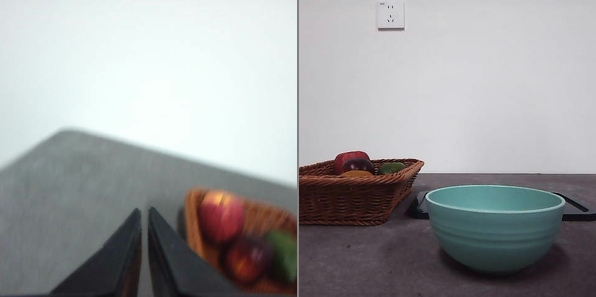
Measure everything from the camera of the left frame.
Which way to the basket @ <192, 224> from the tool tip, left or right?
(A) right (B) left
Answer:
(A)
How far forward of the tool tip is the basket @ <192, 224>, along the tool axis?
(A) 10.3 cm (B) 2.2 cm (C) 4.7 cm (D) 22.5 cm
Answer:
(D)
